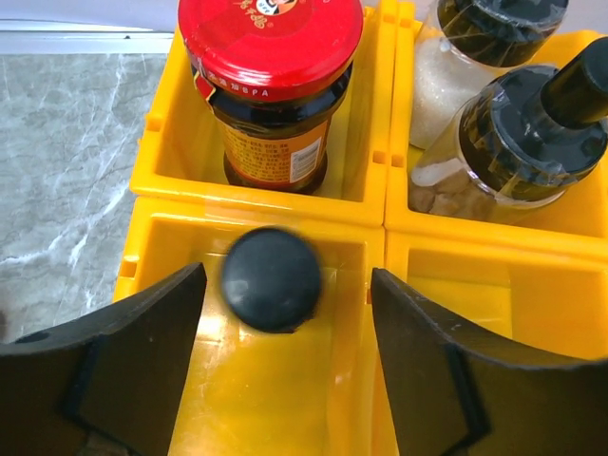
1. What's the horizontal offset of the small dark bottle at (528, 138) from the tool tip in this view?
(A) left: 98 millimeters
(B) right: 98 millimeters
B
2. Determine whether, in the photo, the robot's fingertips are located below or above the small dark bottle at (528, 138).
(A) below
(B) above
A
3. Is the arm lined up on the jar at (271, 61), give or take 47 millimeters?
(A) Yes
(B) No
B
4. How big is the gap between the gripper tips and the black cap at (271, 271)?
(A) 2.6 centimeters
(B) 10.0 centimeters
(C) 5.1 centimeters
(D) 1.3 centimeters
D
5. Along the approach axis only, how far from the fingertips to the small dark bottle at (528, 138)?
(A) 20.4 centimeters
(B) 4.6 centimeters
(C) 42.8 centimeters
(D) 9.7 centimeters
B
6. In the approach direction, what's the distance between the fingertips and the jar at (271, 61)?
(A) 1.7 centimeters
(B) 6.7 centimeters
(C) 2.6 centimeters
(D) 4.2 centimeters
D
